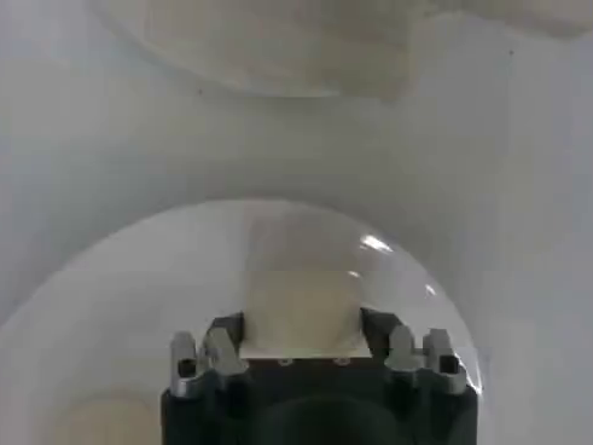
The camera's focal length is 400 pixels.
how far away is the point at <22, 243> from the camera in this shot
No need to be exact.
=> 21 centimetres
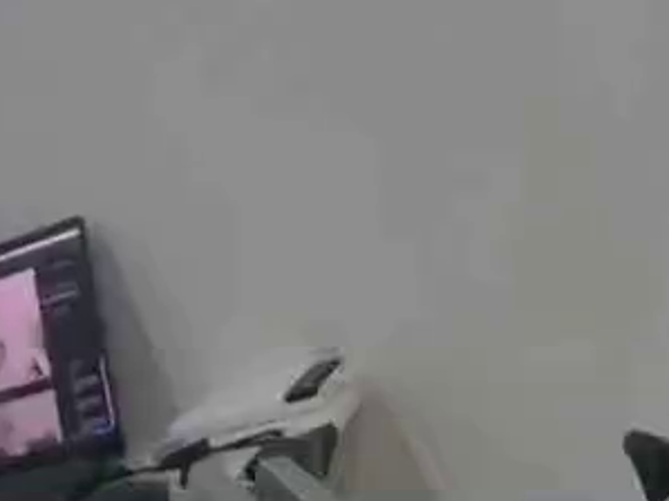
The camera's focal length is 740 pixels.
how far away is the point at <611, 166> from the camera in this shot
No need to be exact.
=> 63 centimetres
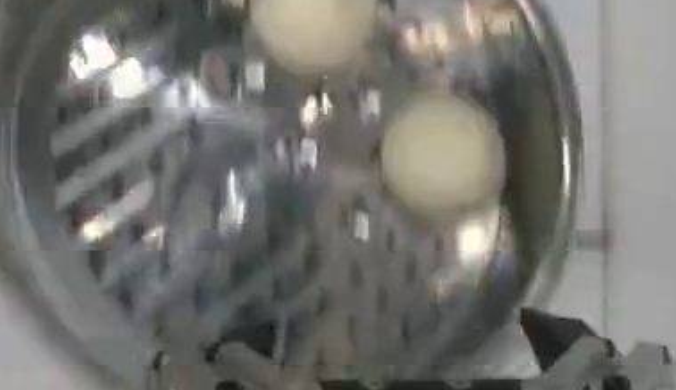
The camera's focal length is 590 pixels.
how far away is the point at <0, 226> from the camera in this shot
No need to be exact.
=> 24 centimetres
